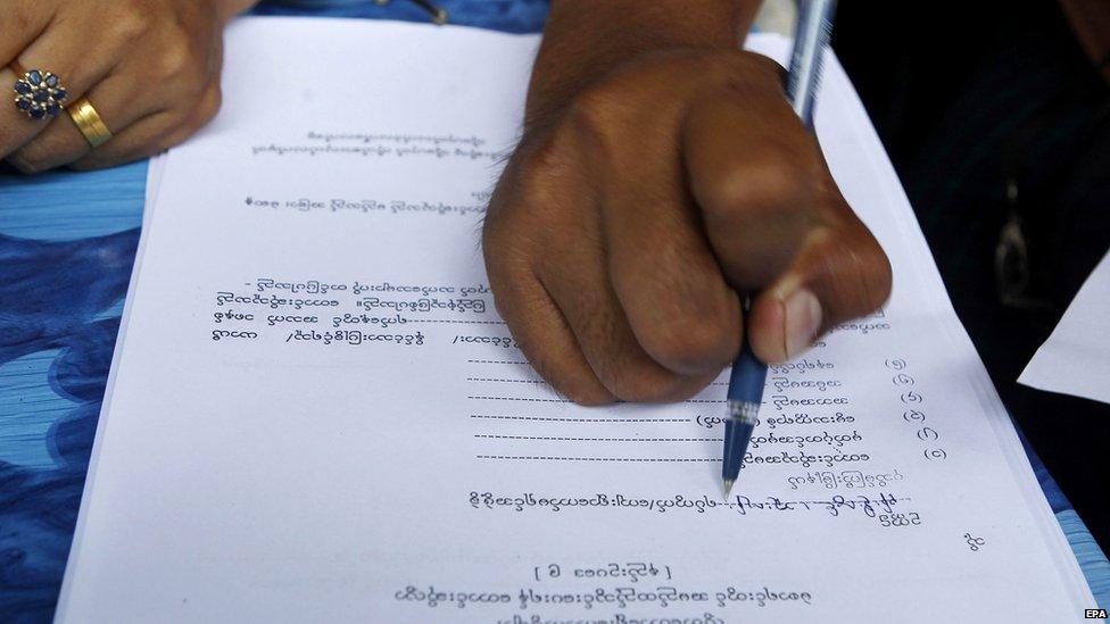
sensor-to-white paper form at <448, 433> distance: 35.5 cm
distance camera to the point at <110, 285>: 38.5 cm
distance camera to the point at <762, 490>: 35.0 cm
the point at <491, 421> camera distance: 35.9 cm
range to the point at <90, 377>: 36.2 cm
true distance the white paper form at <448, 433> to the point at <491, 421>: 1.1 cm
